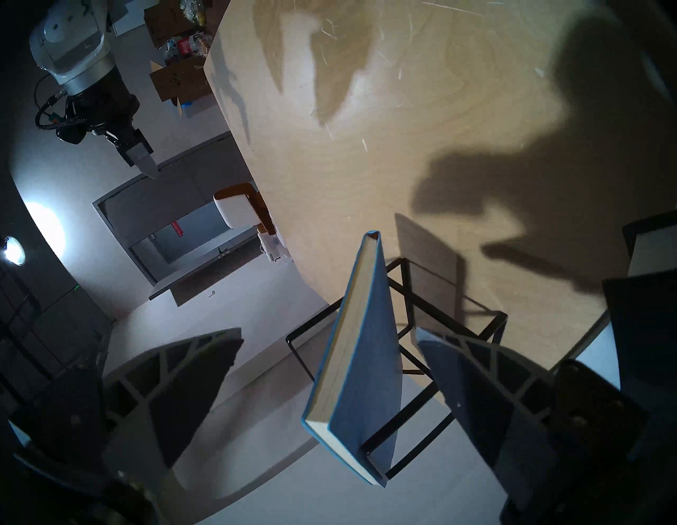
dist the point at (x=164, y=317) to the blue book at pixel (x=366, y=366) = 364.2 centimeters
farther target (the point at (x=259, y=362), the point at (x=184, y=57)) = The point at (x=184, y=57)
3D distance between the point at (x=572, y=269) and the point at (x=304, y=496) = 132.8 centimeters
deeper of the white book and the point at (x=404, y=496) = Not found
